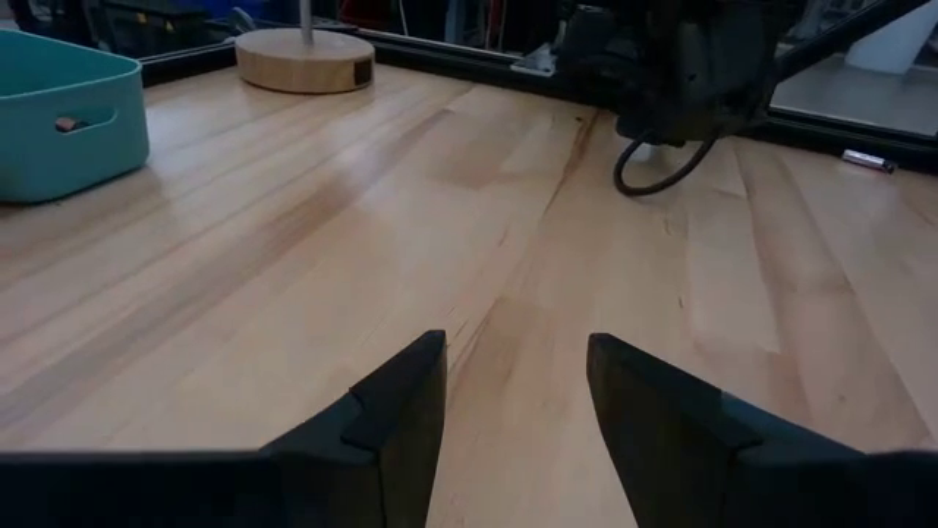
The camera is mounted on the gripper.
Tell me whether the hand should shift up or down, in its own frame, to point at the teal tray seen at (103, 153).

Up.

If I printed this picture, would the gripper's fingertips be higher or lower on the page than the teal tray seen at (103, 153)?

Lower.

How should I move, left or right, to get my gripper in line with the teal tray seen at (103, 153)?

Left.

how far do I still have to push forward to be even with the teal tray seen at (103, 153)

7.2 in.

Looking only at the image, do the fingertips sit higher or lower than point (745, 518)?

Higher.

